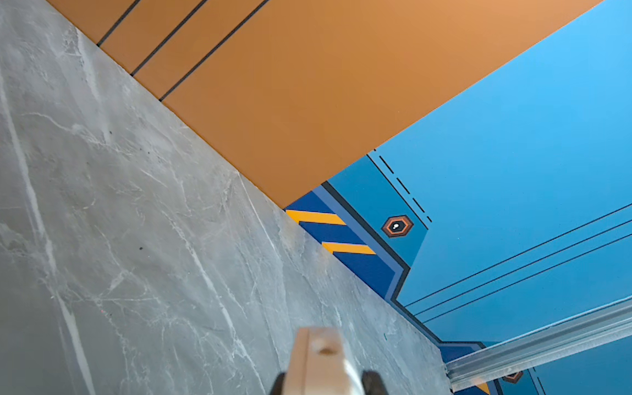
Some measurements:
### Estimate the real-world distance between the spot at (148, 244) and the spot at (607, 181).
57.9 cm

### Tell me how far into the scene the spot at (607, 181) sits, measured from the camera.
49.9 cm

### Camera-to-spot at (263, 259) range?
43.6 cm

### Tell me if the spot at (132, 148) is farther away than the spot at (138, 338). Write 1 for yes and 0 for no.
1

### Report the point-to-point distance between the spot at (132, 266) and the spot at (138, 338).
5.2 cm

